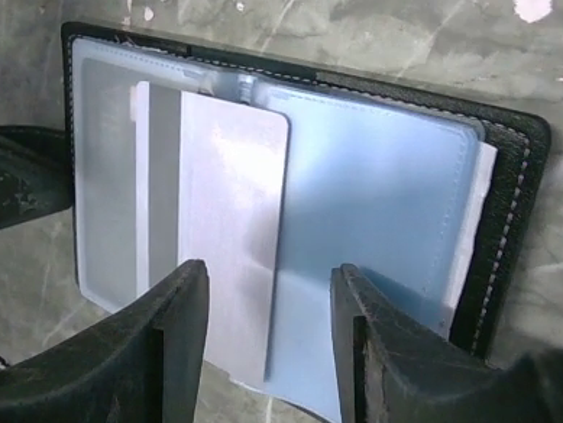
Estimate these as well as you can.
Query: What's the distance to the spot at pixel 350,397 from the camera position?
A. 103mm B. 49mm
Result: A. 103mm
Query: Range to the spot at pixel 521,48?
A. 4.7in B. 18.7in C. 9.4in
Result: A. 4.7in
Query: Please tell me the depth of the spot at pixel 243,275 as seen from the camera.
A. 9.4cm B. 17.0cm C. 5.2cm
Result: B. 17.0cm
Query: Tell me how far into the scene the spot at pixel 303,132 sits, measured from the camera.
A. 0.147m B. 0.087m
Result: A. 0.147m
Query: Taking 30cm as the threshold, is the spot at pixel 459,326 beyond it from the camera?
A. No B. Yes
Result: A. No
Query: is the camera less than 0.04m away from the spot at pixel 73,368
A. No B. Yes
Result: A. No
